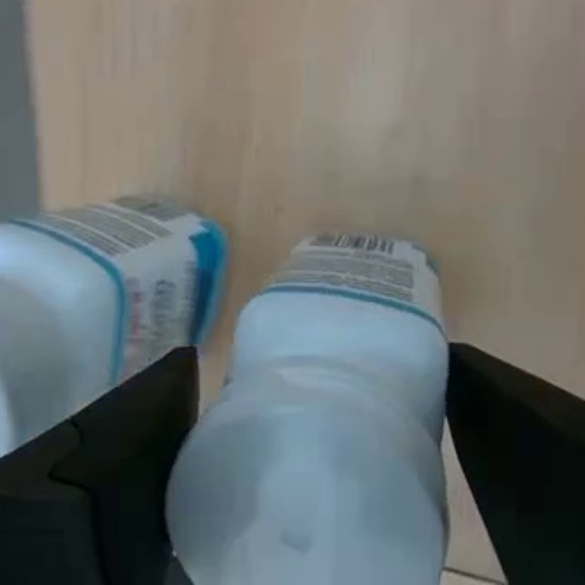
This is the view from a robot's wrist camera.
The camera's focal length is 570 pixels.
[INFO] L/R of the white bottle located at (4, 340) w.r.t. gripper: Left.
